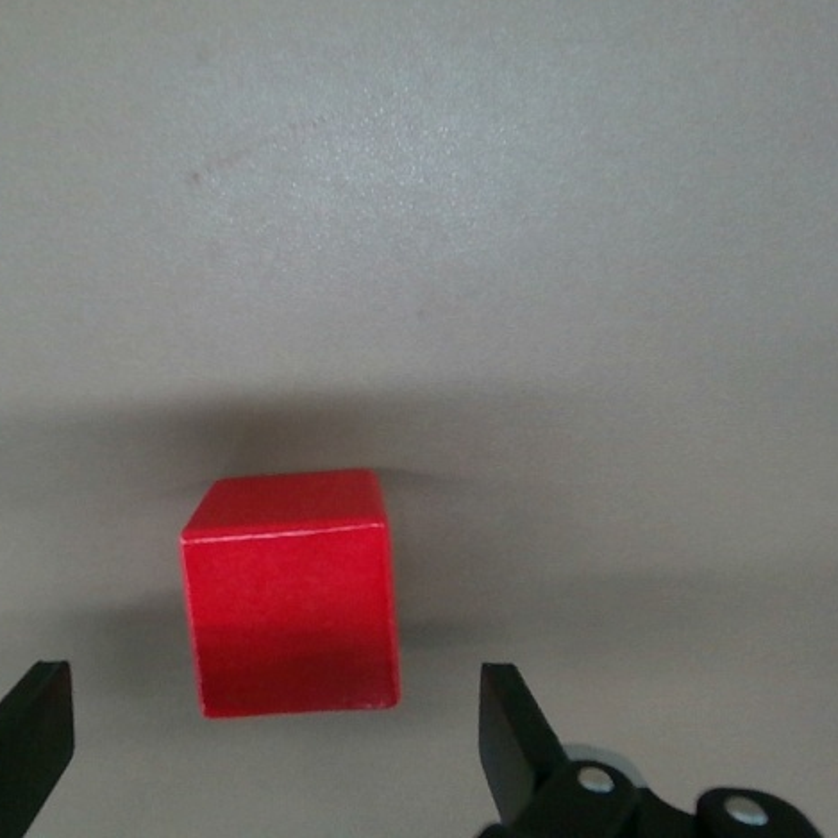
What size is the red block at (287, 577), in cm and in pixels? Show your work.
Physical span ≈ 6.2 cm
Opposite edges: (280, 476), (297, 711)
Span in the image = √((297 - 280)² + (711 - 476)²) = 236 px
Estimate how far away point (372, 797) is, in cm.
22.2
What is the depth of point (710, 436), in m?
0.204
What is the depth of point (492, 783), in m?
0.139
